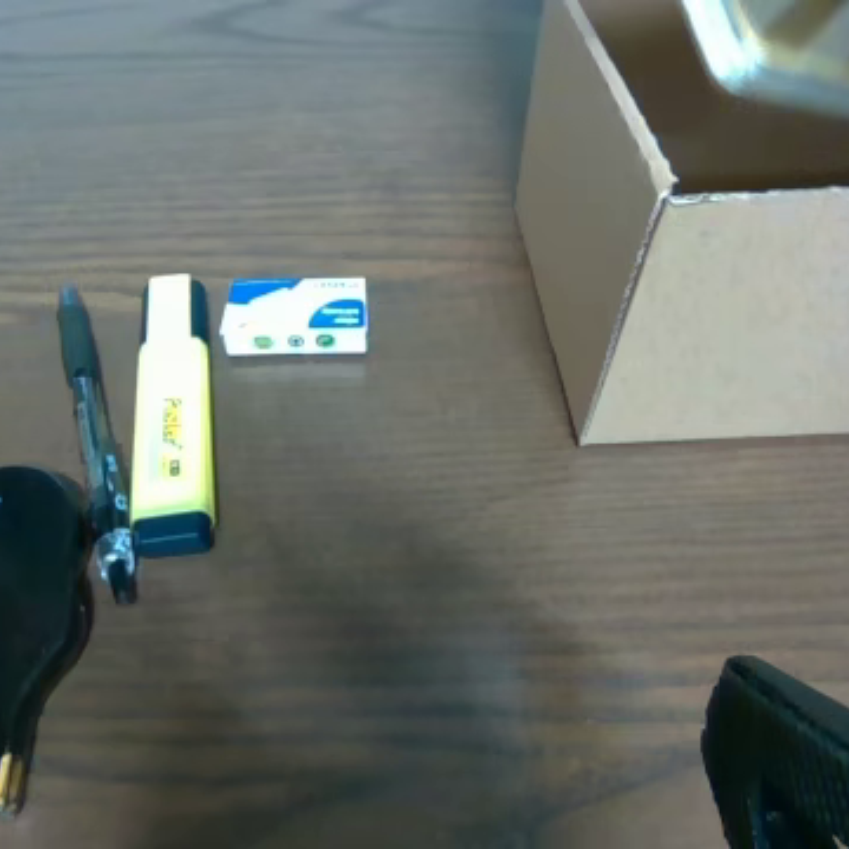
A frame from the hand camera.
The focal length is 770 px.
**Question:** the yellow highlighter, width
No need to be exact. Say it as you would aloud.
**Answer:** one inch

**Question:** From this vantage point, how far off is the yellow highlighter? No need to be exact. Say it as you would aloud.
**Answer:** ten inches

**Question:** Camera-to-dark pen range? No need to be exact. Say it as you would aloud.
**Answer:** eleven inches

